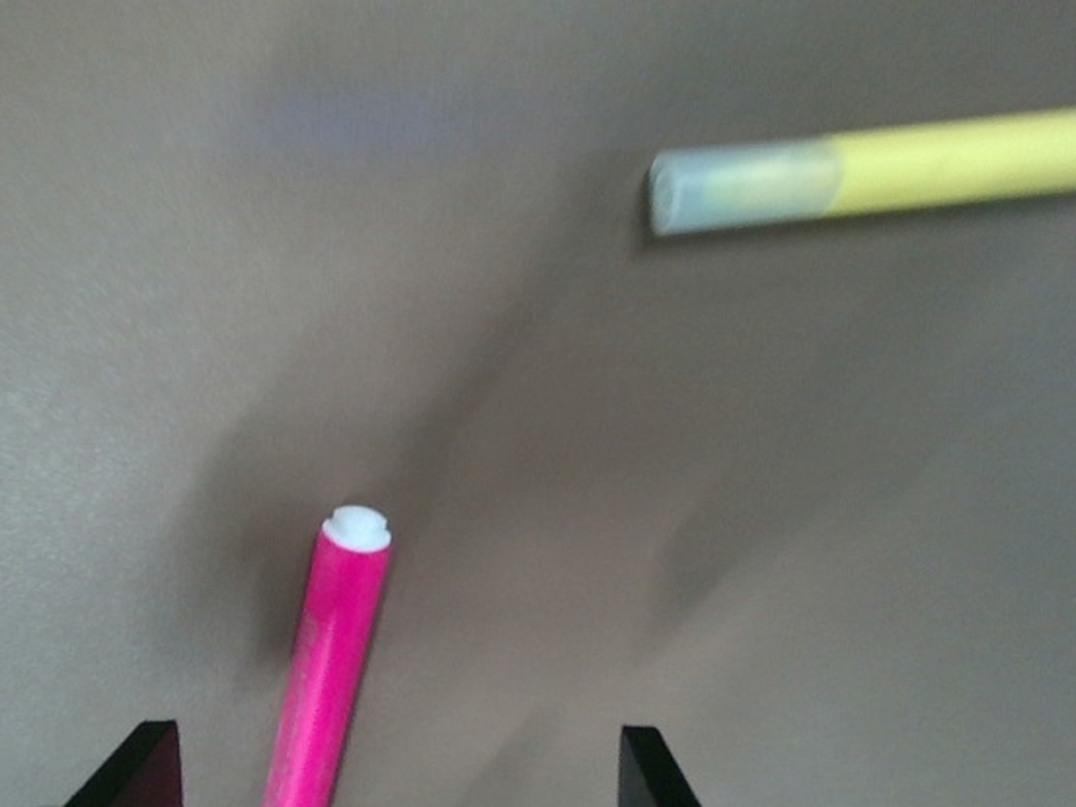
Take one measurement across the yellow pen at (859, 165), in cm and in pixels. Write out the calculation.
Real span ~ 1.8 cm
Edge pixels: (856, 132), (865, 215)
Span in pixels = sqrt((865 - 856)**2 + (215 - 132)**2) = 83 px
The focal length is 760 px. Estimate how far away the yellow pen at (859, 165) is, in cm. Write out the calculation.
Distance from the camera = focal length * real span / span in pixels = 760 * 1.8 / 83 = 16.5 cm
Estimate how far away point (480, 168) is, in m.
0.16
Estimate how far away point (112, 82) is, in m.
0.14
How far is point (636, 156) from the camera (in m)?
0.16
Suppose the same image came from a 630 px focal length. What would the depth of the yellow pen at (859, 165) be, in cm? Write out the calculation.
Distance from the camera = focal length * real span / span in pixels = 630 * 1.8 / 83 = 13.7 cm
